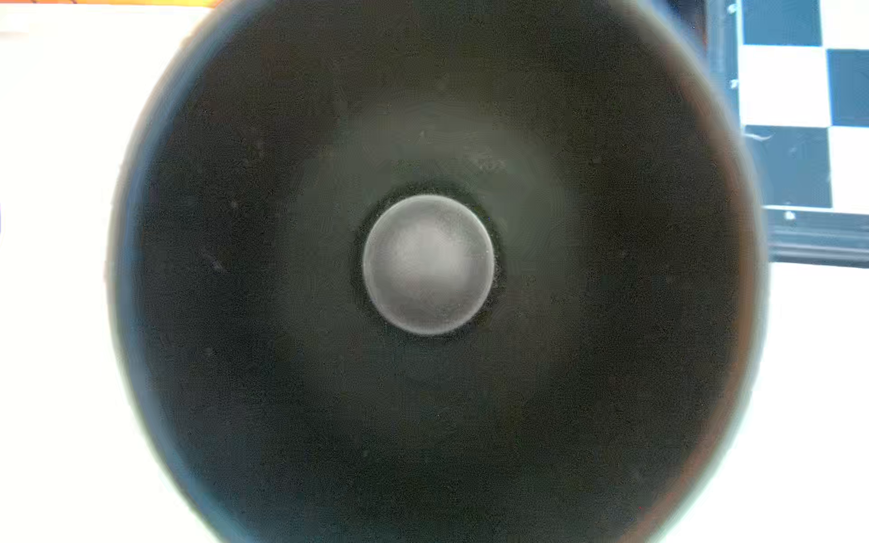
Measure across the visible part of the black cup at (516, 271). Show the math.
True span ≈ 11.0 cm
Edge pixels: (107, 271), (768, 271)
Apparent span = 768 - 107 = 661 px
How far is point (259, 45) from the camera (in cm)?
5.6
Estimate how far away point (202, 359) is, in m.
0.062
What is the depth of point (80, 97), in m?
0.202
